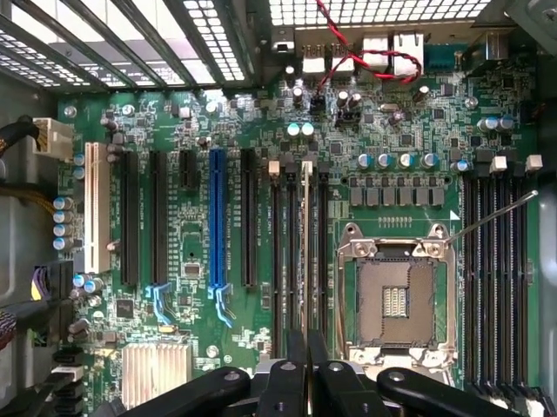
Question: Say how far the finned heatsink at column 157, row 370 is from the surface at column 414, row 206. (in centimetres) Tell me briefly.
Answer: 20.3 centimeters

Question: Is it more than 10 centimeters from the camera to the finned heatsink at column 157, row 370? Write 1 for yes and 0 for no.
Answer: 1

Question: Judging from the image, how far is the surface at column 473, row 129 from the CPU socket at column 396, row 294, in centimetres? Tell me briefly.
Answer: Somewhere around 11.9 centimeters.

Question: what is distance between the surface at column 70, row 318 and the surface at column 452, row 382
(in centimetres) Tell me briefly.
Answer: 25.8 centimeters or so.

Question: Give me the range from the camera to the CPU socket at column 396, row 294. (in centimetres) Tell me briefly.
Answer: I'd say 22.3 centimeters.

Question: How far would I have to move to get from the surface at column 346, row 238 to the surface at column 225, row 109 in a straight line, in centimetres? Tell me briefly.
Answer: About 11.9 centimeters.

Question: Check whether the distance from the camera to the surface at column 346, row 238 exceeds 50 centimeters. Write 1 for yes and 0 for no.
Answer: 0

